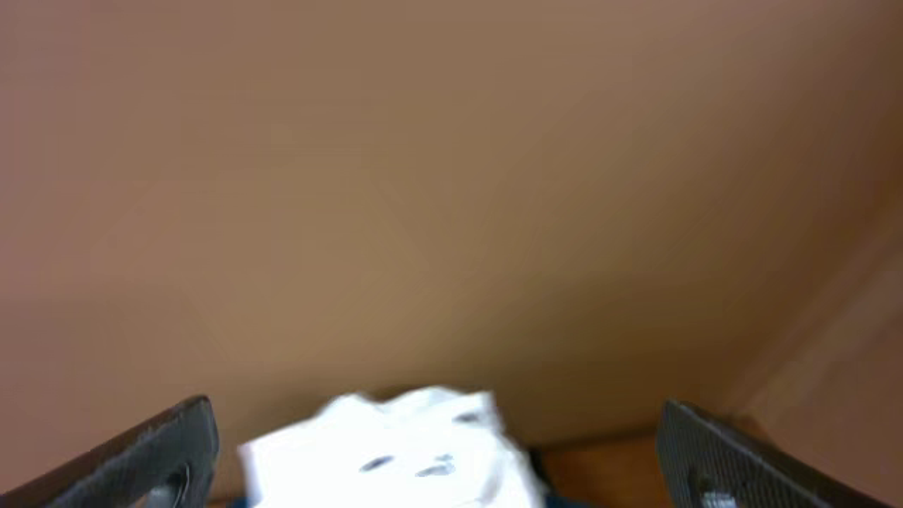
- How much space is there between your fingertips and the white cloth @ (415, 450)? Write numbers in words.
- Seventeen centimetres.
